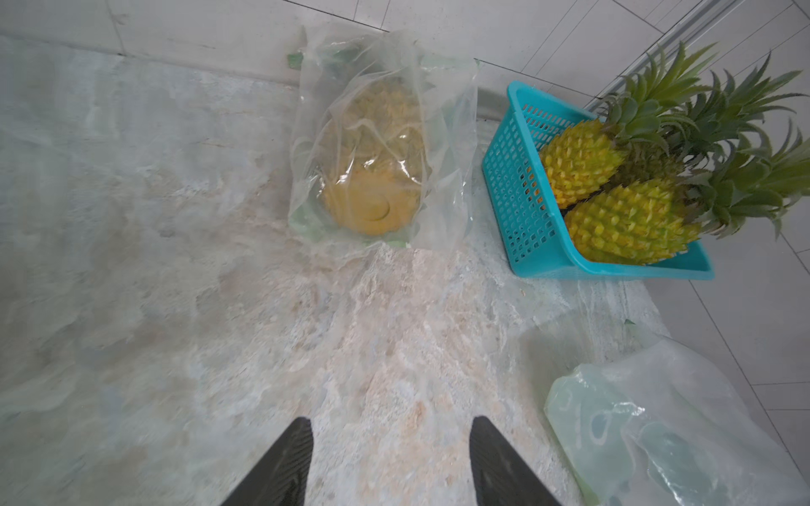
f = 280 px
Q1. Relative to my fingertips, how far to the side is the teal basket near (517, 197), in centimetres? A rough figure will do. Write numbers in words.
A1. Sixteen centimetres right

Q2. Tell the distance of the fingers tips to the yellow pineapple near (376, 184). (Unit: centimetres) A rough figure will do. Write numbers in words.
A2. Seventeen centimetres

Q3. What's the distance from my viewpoint to the teal basket, in centimetres? A rough figure will do. Write numbers in words.
A3. Thirty-seven centimetres

